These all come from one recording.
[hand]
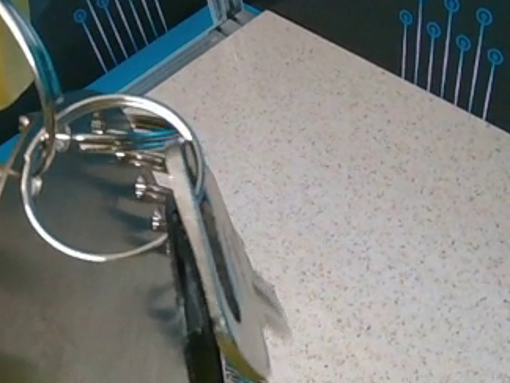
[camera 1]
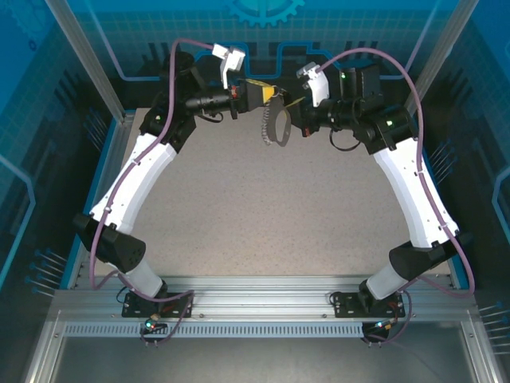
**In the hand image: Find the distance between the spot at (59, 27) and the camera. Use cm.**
78.2 cm

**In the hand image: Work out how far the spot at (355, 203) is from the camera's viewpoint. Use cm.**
64.2 cm

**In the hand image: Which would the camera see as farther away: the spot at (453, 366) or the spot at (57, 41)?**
the spot at (57, 41)

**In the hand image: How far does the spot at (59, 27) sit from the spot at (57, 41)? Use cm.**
1.9 cm

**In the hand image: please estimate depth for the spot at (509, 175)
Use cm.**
63.1 cm

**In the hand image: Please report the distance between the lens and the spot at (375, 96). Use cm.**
73.3 cm

